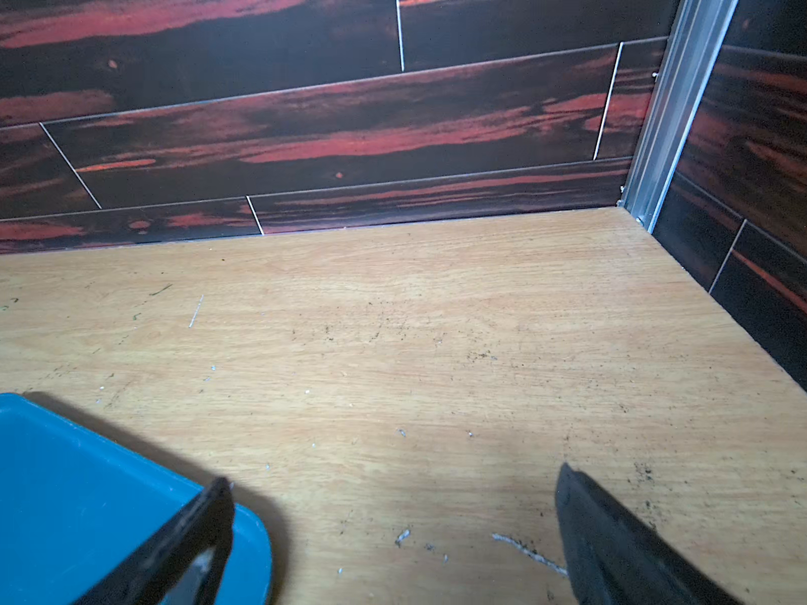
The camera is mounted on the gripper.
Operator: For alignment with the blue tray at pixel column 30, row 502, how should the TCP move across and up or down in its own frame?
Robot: Move 22.8 centimetres left and 11.4 centimetres down.
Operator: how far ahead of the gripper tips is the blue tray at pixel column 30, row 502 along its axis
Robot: Estimated 7.3 centimetres.
